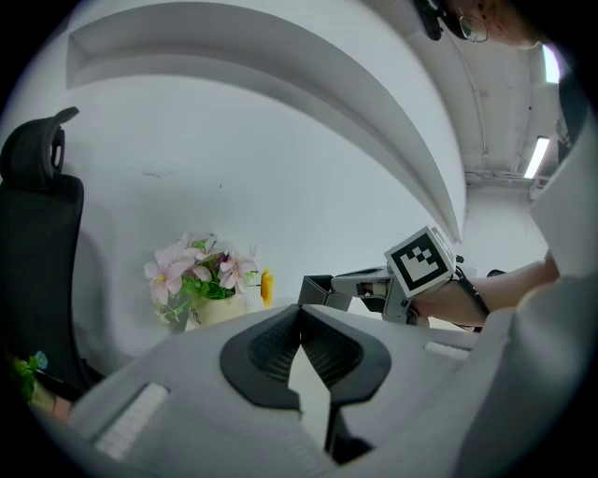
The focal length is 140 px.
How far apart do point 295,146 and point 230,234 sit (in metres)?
0.296

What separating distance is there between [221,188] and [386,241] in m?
0.720

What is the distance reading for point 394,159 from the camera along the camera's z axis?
1.855 ft

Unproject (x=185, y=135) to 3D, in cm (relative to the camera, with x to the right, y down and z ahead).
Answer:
(-26.1, -23.6, 22.8)

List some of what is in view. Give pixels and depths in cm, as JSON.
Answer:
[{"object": "holder", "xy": [317, 288], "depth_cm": 27.9}]

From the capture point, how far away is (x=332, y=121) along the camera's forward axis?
38.1 cm

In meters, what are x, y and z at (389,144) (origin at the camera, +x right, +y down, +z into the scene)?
(0.428, -0.447, 0.528)

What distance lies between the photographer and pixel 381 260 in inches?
25.82

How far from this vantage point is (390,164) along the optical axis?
55.3cm

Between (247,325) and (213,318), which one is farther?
(213,318)

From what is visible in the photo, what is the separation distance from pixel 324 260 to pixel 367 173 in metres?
0.378

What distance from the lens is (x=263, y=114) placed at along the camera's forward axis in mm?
293

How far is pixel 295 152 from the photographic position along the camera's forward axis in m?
0.355

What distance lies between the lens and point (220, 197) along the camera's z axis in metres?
0.300

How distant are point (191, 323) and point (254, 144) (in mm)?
431

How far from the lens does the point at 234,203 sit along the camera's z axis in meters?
0.318

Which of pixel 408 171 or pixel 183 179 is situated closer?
pixel 183 179

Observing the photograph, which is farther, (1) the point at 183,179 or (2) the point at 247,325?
(1) the point at 183,179
